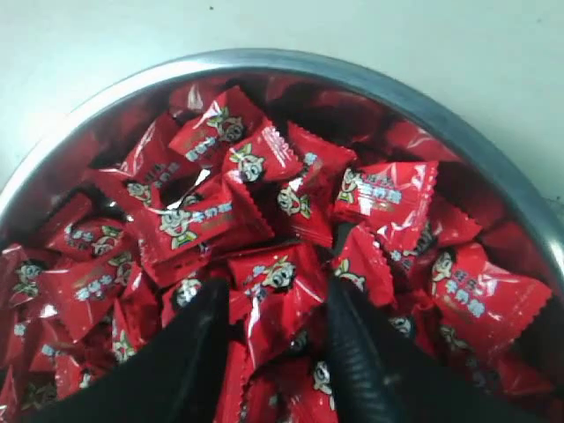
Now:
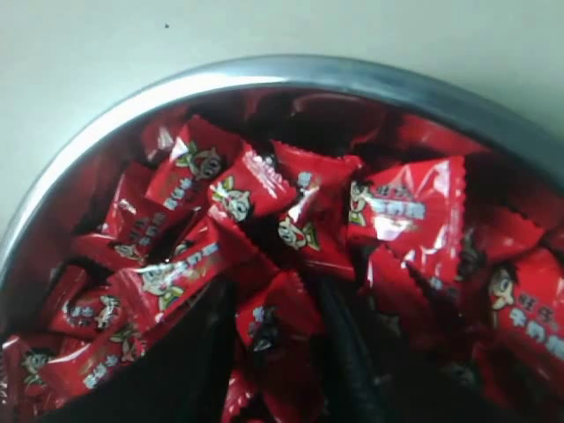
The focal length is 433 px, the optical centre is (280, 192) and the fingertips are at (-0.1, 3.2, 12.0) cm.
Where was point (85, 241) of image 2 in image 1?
[103, 173]
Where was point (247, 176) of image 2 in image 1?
[263, 146]
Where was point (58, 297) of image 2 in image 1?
[60, 220]
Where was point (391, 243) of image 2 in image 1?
[370, 218]
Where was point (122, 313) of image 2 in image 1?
[123, 244]
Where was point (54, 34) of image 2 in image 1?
out of view
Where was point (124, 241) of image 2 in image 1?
[140, 180]
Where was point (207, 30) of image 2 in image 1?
[244, 22]
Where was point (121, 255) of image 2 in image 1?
[130, 193]
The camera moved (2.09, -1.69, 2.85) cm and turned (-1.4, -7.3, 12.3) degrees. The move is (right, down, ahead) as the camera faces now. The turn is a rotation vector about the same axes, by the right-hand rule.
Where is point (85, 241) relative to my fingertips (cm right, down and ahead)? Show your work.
Same point in image 1: (103, 173)
Lens distortion: small
Corrected for the turn = (103, 173) rotated by (1.4, 7.3, -12.3) degrees = (163, 194)
Parallax in x = 163 - 85 = 78 px
Pixels from centre = 163 - 280 = -117 px
Depth = (focal length · move right - pixels from centre · move ahead) / parallax = (433 · 2.09 - (-117) · 2.85) / 78 = (904.97 - (-333.45)) / 78 = 1238.42 / 78 = 15.9 cm
Right of the camera = (x - centre x) · depth / focal length = (85 - 280) · 15.9 / 433 = -7.2 cm
Down from the camera = (y - centre y) · depth / focal length = (241 - 192) · 15.9 / 433 = 1.8 cm
Offset = (right, down, depth) - fingertips = (-7.2, 1.8, 15.9) - (-0.1, 3.2, 12.0) = (-7.1, -1.4, 3.9) cm
If I closed now, would that point be between the fingertips? no
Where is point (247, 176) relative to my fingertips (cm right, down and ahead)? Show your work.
Same point in image 1: (263, 146)
Lens distortion: small
Corrected for the turn = (263, 146) rotated by (1.4, 7.3, -12.3) degrees = (307, 134)
Parallax in x = 307 - 247 = 60 px
Pixels from centre = 307 - 280 = 27 px
Depth = (focal length · move right - pixels from centre · move ahead) / parallax = (433 · 2.09 - 27 · 2.85) / 60 = (904.97 - 76.95) / 60 = 828.02 / 60 = 13.8 cm
Right of the camera = (x - centre x) · depth / focal length = (247 - 280) · 13.8 / 433 = -1.1 cm
Down from the camera = (y - centre y) · depth / focal length = (176 - 192) · 13.8 / 433 = -0.5 cm
Offset = (right, down, depth) - fingertips = (-1.1, -0.5, 13.8) - (-0.1, 3.2, 12.0) = (-1.0, -3.7, 1.8) cm
If I closed now, would that point be between the fingertips? no
